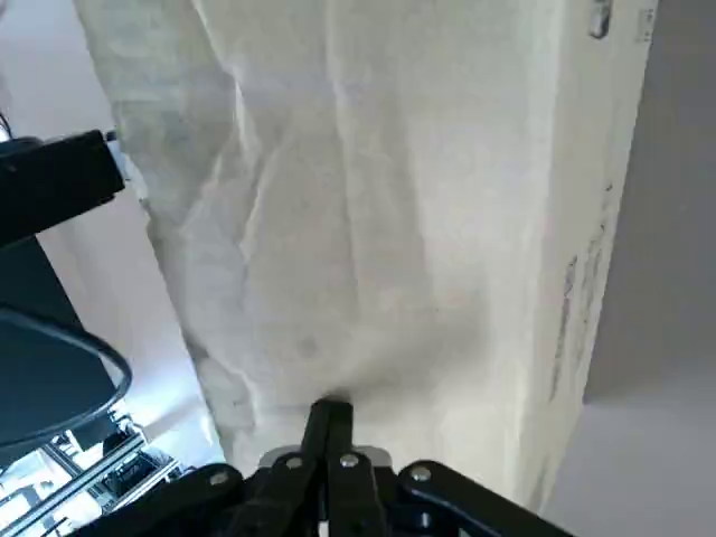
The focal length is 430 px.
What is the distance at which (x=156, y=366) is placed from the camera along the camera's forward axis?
960 millimetres

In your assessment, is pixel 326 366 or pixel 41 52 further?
pixel 41 52

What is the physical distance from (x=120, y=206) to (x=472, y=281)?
763mm

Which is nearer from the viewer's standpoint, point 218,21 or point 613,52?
point 218,21

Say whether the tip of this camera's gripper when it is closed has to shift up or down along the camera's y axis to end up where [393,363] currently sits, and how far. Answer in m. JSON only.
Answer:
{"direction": "up", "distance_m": 0.024}

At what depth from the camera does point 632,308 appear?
0.307 metres

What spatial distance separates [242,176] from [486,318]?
0.084 metres

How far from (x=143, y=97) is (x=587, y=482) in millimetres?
449

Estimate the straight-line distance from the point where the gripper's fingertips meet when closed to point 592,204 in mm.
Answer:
136

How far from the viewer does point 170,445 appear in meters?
1.152

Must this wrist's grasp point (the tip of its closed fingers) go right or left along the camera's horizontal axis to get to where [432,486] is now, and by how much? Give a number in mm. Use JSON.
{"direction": "right", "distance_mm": 25}

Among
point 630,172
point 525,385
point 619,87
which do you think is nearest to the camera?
point 525,385

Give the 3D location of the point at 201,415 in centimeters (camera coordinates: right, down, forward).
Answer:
(-33.2, 30.6, 90.8)

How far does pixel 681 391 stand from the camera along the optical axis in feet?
1.014

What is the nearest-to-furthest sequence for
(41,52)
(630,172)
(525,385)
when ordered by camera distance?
1. (525,385)
2. (630,172)
3. (41,52)

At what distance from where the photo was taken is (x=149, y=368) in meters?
0.994

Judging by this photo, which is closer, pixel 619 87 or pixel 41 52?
pixel 619 87

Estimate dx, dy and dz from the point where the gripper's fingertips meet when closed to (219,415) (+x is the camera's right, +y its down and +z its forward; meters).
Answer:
(-0.045, 0.001, 0.011)

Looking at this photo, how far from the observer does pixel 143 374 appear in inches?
40.67

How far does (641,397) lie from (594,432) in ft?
0.185

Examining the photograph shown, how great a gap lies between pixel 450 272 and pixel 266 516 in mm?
79

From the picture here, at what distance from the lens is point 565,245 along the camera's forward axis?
0.147 metres

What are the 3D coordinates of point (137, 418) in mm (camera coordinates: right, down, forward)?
(-646, 431, 1249)

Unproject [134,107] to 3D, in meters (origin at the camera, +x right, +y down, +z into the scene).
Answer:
(-0.065, -0.047, 0.125)

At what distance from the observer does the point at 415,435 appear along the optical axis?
0.512ft

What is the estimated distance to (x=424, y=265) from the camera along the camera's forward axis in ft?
0.421

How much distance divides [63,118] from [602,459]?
0.888m
